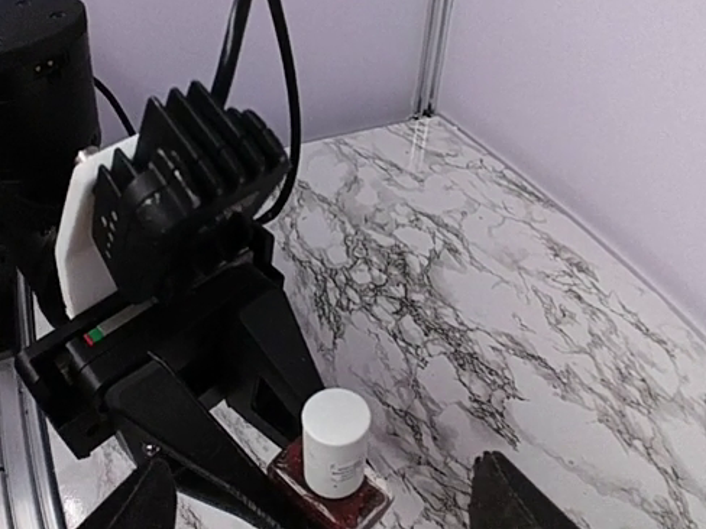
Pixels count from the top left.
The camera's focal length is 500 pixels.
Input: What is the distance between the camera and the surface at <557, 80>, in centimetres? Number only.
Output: 66.2
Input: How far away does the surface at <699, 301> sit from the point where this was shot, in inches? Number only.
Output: 21.9
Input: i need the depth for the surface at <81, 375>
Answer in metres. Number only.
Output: 0.126
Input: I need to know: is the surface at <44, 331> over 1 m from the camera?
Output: no
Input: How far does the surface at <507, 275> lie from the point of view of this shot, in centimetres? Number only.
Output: 58.9
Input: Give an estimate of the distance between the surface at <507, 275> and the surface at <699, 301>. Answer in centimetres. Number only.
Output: 27.9
